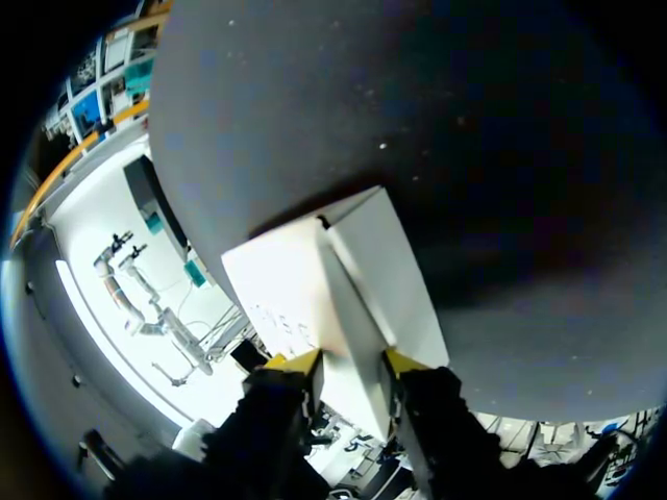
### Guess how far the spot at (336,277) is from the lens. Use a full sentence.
Relative to the camera, the spot at (336,277) sits at a depth of 84 mm.

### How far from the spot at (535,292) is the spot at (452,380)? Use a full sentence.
Taking depth into account, the spot at (452,380) and the spot at (535,292) are 59 mm apart.

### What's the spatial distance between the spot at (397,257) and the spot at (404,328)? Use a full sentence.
The distance of the spot at (397,257) from the spot at (404,328) is about 35 mm.

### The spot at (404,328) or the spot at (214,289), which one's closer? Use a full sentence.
Checking the spot at (214,289) against the spot at (404,328), the one with less depth is the spot at (404,328).

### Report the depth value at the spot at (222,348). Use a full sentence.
In camera coordinates, the spot at (222,348) has a depth of 1513 mm.

